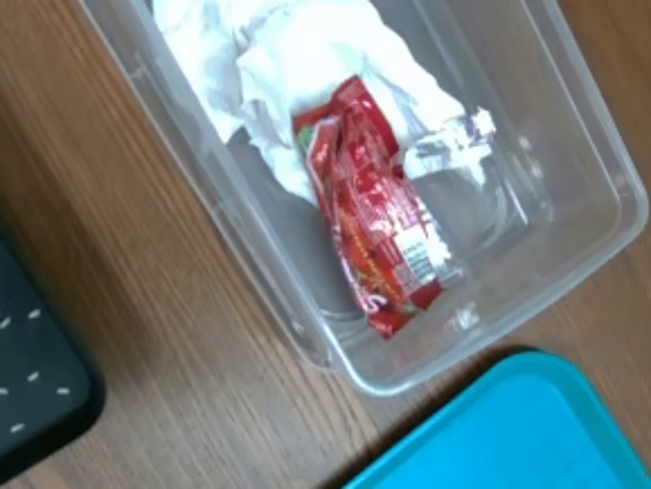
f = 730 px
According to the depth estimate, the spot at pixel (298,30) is 0.39 metres from the camera.
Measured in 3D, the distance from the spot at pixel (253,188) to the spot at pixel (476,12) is 0.16 metres.
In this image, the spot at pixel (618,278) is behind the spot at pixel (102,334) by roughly 0.08 metres.
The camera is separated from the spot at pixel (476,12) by 0.43 metres.
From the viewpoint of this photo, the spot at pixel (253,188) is 0.43 metres away.
